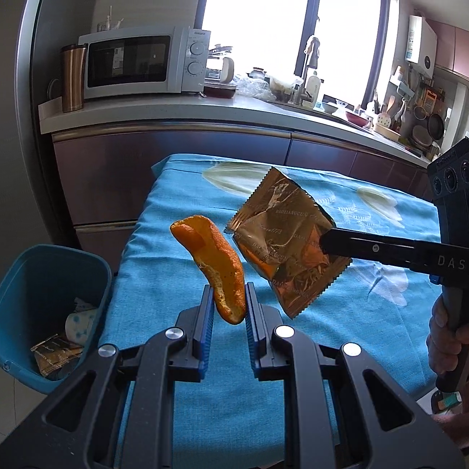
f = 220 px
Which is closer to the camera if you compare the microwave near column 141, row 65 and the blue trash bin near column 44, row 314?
blue trash bin
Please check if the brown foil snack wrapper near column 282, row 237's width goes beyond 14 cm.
no
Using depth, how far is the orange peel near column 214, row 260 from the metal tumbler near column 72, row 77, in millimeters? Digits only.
630
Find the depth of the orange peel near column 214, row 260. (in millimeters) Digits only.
133
